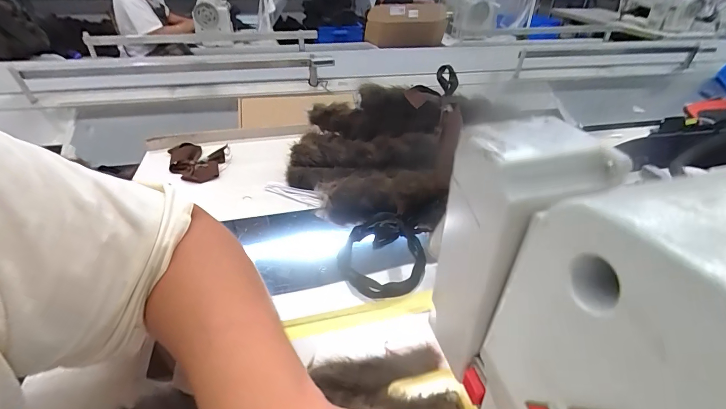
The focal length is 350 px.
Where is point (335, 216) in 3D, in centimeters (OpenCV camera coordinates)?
(-4.0, 1.8, 50.9)

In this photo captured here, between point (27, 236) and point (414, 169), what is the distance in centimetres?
41.9

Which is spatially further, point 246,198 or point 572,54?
point 572,54

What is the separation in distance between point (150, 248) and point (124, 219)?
0.097ft

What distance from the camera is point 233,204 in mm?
567

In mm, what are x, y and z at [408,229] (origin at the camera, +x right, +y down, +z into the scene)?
(61, 33, 467)

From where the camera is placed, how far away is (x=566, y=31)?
168.6 centimetres

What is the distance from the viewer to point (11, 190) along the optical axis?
0.205 meters

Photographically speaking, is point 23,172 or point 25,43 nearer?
point 23,172

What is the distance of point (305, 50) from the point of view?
4.750 feet

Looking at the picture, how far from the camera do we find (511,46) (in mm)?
1673

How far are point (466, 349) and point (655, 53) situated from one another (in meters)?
1.559

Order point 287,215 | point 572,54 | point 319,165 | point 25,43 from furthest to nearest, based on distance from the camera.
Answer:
point 25,43, point 572,54, point 319,165, point 287,215

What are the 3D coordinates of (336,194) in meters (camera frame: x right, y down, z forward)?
(-0.037, -0.014, 0.494)

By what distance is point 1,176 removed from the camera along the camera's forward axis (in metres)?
0.204

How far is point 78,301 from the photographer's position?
23.7cm

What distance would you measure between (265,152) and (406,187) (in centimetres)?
32.6

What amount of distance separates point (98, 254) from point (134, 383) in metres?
0.144

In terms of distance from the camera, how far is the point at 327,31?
2312mm

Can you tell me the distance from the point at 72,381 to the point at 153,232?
17.9cm

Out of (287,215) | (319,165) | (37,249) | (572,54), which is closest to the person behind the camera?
(37,249)

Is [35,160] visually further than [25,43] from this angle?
No

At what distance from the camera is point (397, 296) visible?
14.91 inches
